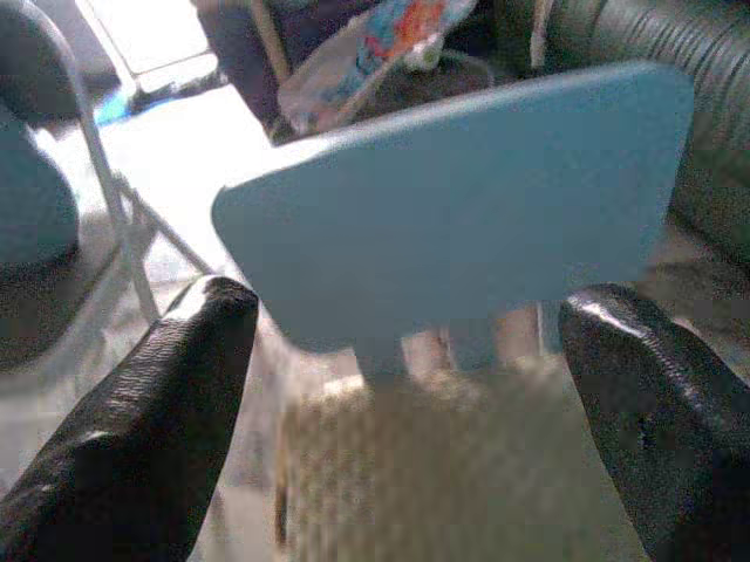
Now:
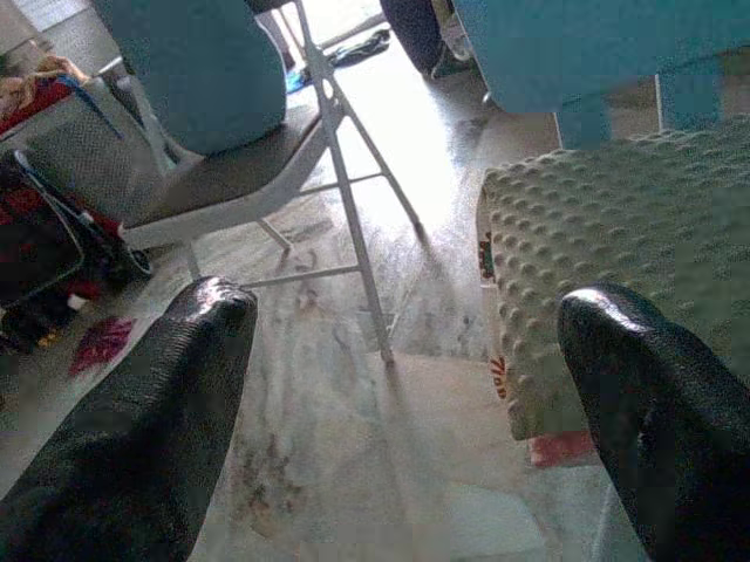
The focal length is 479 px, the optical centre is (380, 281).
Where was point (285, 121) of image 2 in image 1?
[78, 241]
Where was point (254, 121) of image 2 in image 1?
[35, 245]
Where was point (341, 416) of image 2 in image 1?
out of view
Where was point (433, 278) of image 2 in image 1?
[263, 389]
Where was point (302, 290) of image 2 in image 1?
hidden
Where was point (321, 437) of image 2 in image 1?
out of view
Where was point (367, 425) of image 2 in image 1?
out of view
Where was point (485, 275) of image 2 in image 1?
[279, 552]
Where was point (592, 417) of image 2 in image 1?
on the gripper
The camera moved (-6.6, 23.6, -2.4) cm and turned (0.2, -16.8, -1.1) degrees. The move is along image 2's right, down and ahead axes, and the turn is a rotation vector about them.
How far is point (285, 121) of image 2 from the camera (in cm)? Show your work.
In image 1: (78, 241)
Lens distortion: small
Without the rotation = (78, 241) rotated by (-0.2, 16.8, 1.1) degrees = (249, 244)
Parallax in y = 244 - 121 = 123 px
Pixels from centre = 244 - 281 = -37 px
Depth = (focal length * move down - pixels from centre * move ahead) / parallax = (479 * 23.6 - (-37) * (-2.4)) / 123 = (11304.4 - 88.8) / 123 = 11215.6 / 123 = 91.2 cm
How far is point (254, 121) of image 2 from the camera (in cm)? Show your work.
In image 1: (35, 245)
Lens distortion: small
Without the rotation = (35, 245) rotated by (-0.2, 16.8, 1.1) degrees = (216, 247)
Parallax in y = 247 - 121 = 126 px
Pixels from centre = 247 - 281 = -34 px
Depth = (focal length * move down - pixels from centre * move ahead) / parallax = (479 * 23.6 - (-34) * (-2.4)) / 126 = (11304.4 - 81.6) / 126 = 11222.8 / 126 = 89.1 cm
